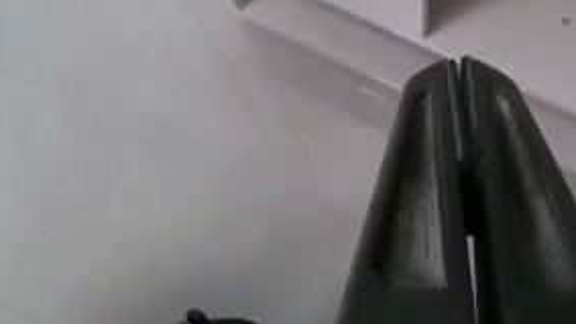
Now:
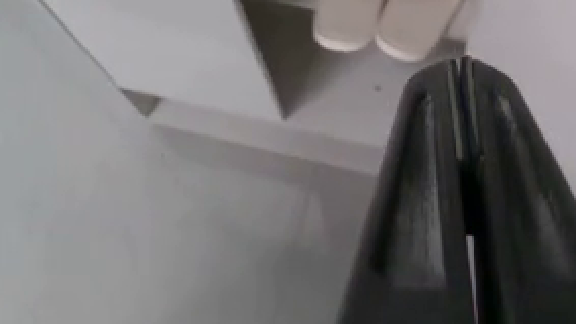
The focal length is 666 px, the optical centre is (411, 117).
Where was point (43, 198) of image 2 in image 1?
[93, 81]
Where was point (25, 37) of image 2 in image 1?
out of view
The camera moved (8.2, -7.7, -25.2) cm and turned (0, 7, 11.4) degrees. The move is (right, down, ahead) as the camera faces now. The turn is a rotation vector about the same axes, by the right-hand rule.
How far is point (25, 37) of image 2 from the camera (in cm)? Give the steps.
In image 1: out of view, so can't triangulate
Estimated depth ≈ 103.9 cm
